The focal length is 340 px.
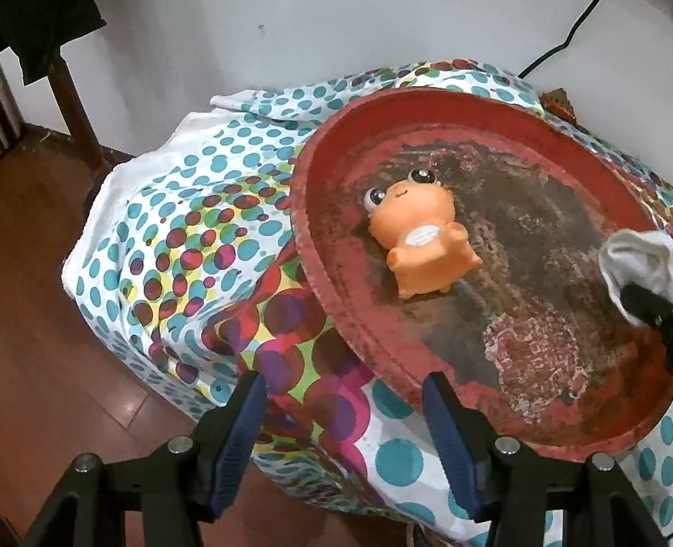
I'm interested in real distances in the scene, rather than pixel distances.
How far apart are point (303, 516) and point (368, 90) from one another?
0.822 meters

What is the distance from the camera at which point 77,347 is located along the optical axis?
31.00 inches

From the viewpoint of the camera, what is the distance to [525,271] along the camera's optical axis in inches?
8.53

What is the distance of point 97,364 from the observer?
0.767 metres

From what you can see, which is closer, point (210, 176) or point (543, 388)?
point (543, 388)

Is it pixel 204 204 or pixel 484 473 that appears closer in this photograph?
pixel 484 473

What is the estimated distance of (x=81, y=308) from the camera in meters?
0.346

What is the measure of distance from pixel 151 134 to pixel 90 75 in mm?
355

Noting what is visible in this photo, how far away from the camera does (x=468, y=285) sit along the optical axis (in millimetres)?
207

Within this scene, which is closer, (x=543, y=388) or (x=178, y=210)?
(x=543, y=388)

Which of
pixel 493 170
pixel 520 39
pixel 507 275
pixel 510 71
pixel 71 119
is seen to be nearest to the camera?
pixel 507 275

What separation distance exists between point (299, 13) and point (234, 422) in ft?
1.984

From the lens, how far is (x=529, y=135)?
0.975 ft

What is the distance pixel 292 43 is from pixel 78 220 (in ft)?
3.510

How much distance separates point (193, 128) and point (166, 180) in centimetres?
14.1

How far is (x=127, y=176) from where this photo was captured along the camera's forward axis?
16.90 inches

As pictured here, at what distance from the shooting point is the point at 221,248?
13.12 inches

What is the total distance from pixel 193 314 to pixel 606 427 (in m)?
0.339

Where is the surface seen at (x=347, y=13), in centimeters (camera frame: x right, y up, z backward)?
(1.5, 41.0, -42.4)

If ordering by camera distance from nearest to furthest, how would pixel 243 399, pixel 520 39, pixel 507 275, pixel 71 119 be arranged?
pixel 243 399, pixel 507 275, pixel 520 39, pixel 71 119

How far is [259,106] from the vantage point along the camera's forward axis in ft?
1.771

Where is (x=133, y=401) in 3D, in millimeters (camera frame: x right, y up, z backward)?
(-523, -320, -721)

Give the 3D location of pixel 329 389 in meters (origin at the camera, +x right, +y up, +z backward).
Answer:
(-0.004, -0.059, -0.166)
